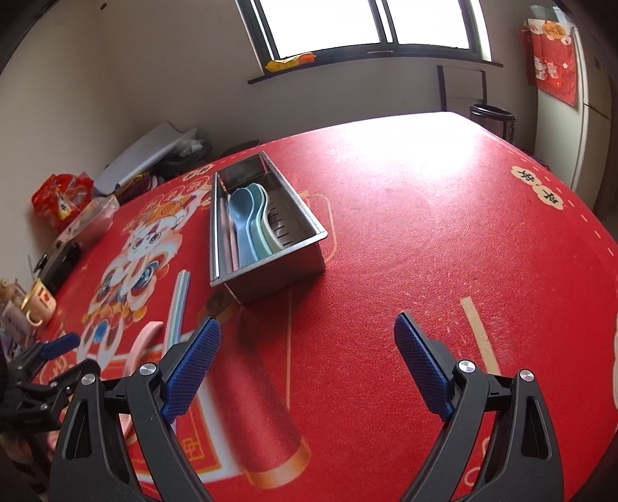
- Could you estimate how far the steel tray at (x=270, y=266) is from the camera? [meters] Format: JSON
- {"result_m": 0.183}
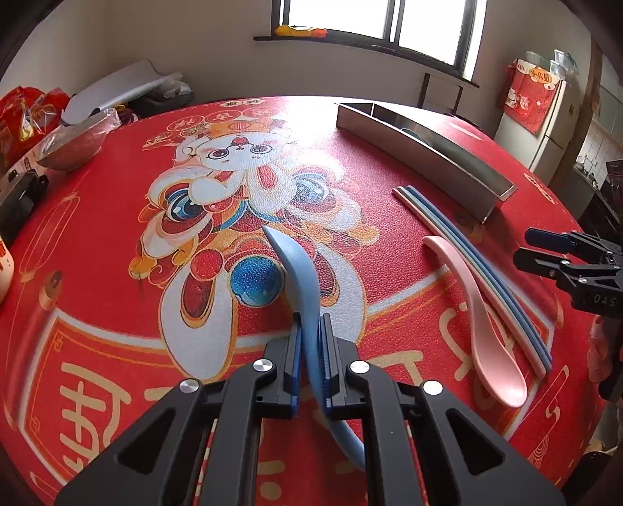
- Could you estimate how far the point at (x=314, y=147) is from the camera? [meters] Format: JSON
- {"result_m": 0.283}
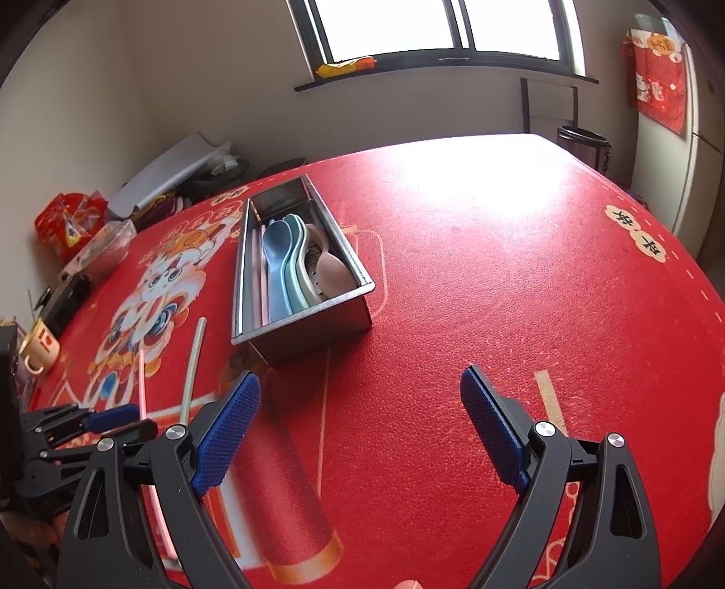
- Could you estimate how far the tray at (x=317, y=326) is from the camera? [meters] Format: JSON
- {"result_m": 0.182}
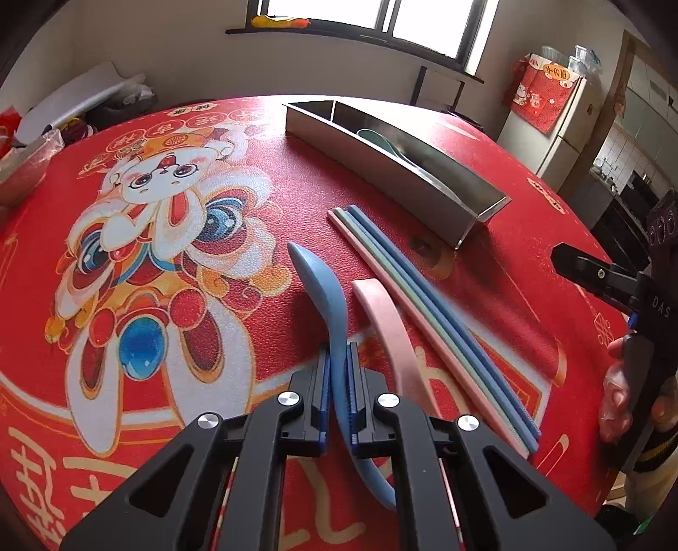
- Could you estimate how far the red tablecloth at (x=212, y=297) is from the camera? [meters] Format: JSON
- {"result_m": 0.143}
